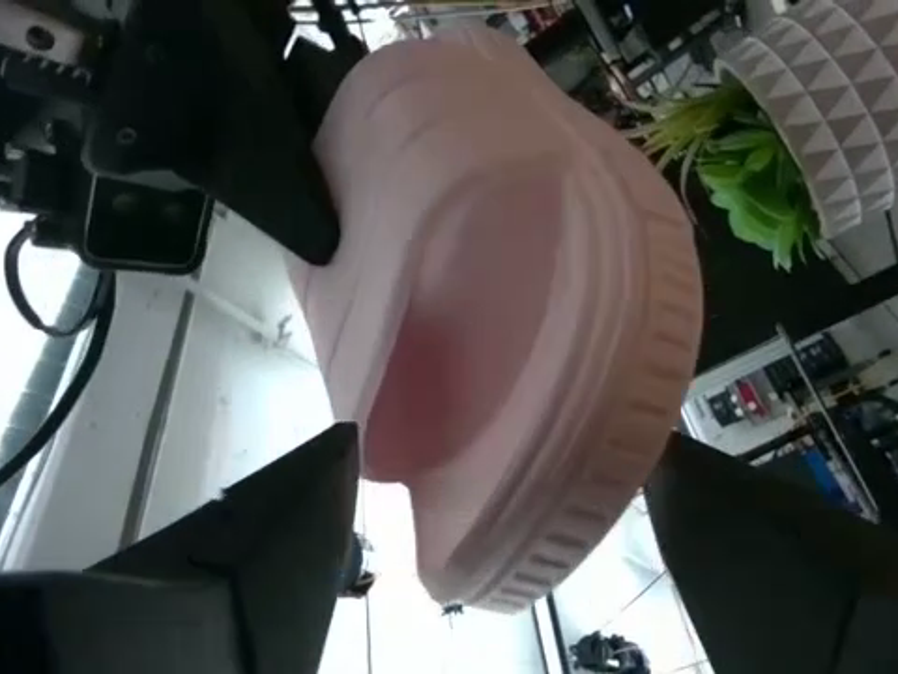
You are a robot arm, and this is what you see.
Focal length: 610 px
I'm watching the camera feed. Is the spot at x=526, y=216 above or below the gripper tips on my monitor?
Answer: above
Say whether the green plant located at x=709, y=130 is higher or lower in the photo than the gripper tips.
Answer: higher
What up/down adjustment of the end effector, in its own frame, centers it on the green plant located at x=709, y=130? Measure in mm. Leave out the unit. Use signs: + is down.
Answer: -52
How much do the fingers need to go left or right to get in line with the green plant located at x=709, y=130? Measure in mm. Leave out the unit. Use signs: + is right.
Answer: +148
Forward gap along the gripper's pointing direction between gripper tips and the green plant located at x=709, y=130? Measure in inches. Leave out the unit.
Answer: 11.5
